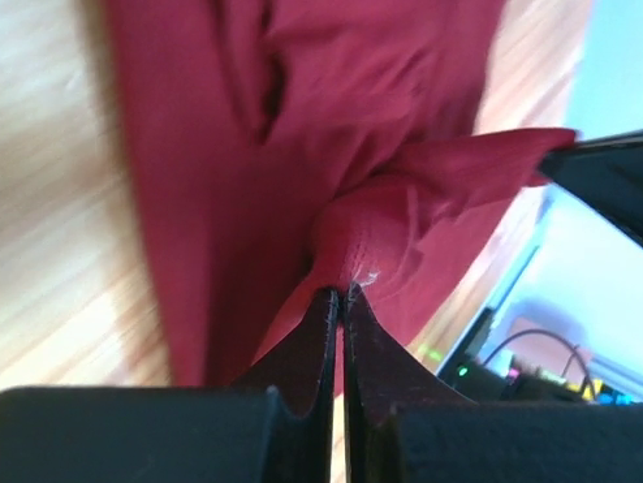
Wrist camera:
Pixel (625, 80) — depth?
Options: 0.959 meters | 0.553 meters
0.553 meters
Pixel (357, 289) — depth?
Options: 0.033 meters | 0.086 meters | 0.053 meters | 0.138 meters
0.138 meters
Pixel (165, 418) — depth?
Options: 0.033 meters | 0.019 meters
0.033 meters
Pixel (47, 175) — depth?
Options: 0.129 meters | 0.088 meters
0.129 meters
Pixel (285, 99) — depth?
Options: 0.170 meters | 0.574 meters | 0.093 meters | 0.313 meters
0.170 meters
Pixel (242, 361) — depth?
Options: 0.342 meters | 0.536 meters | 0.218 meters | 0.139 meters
0.218 meters
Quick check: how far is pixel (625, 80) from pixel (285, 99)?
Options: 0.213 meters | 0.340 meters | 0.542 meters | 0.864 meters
0.542 meters
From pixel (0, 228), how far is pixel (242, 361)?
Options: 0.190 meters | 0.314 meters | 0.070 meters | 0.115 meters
0.115 meters
